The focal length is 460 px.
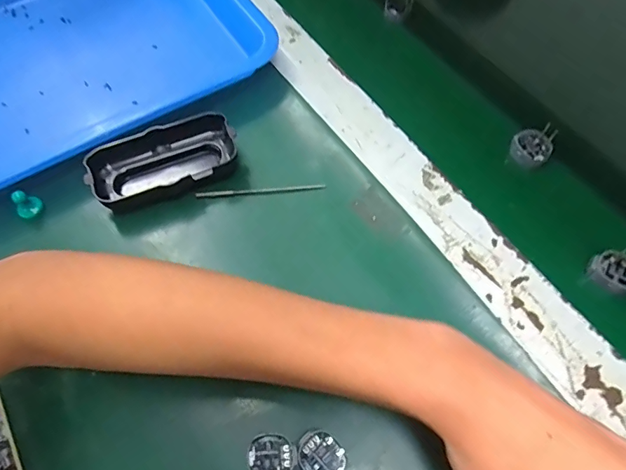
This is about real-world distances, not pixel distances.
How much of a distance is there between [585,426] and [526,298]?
0.109 metres

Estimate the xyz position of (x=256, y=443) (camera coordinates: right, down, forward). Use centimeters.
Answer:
(-3.3, 11.9, 26.0)

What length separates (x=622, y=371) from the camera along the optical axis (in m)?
0.291

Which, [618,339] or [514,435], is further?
[618,339]

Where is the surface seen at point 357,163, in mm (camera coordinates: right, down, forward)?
(34, -56, 356)

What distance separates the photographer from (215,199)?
13.70 inches

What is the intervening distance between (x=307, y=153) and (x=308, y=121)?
0.112ft

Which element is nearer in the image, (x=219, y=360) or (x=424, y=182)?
(x=219, y=360)

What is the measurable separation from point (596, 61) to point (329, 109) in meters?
0.784

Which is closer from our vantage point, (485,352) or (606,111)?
(485,352)

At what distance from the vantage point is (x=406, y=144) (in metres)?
0.370

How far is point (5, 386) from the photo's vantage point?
0.263m

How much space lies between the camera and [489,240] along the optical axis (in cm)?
33.1

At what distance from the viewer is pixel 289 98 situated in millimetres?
388

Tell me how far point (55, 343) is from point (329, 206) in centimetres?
19.9

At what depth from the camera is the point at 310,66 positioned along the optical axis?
1.351ft

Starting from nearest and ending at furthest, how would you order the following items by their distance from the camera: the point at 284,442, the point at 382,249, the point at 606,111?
the point at 284,442
the point at 382,249
the point at 606,111

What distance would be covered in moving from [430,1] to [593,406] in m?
1.218

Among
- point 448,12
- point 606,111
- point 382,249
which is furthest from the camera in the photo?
point 448,12

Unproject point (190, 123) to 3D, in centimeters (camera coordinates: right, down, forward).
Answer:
(-9.6, -8.8, 35.3)

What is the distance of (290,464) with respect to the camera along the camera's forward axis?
0.256m

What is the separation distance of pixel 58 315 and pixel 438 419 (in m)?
0.194

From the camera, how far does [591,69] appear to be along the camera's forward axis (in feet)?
3.039
